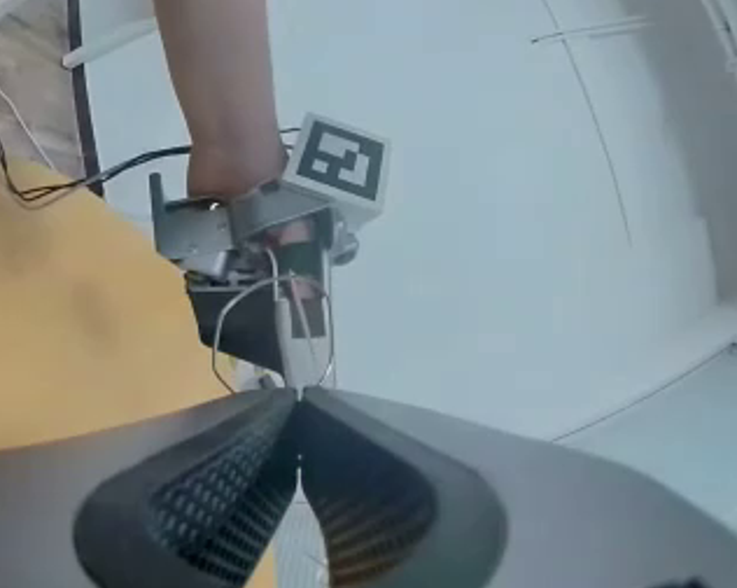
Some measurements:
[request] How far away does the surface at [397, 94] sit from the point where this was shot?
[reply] It's 118.0 cm away.
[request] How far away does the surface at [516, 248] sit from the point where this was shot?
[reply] It's 129.8 cm away.
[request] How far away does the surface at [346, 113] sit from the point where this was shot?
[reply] It's 118.7 cm away.
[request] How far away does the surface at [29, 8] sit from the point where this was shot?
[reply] It's 75.5 cm away.
